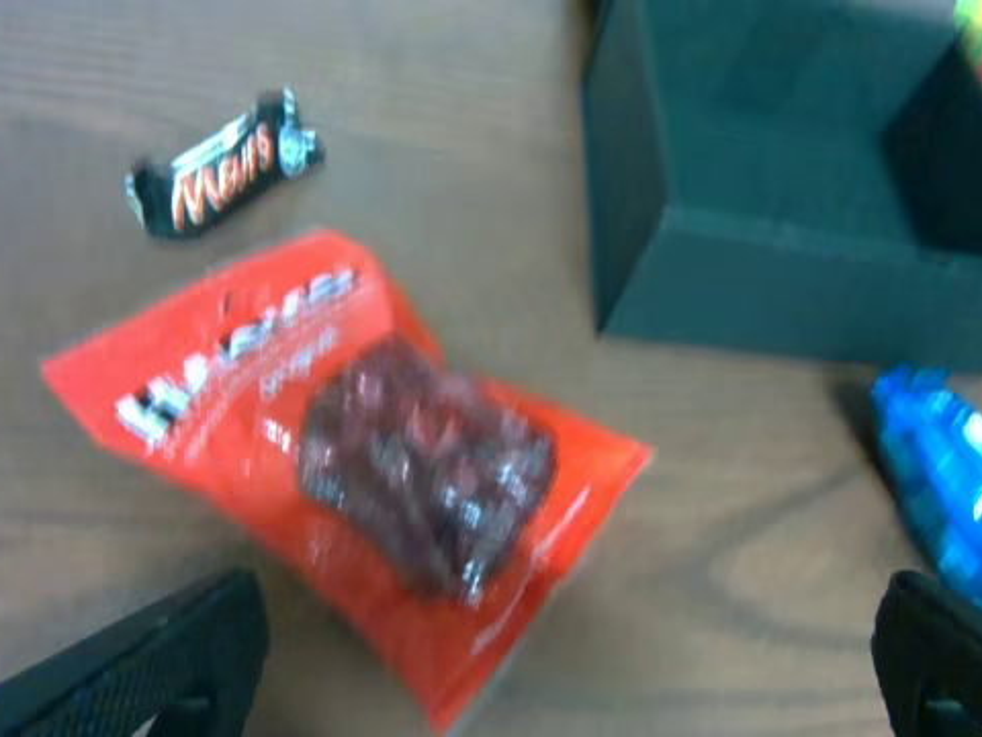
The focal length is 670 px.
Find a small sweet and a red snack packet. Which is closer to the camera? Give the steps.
Small sweet: pixel (262, 152), depth ≈ 27.1 cm
Red snack packet: pixel (426, 488), depth ≈ 19.8 cm
Compare the depths: 19.8 < 27.1
Closer to the camera: red snack packet
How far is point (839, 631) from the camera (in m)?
0.248
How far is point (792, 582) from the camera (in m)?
0.254
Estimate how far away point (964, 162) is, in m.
0.339
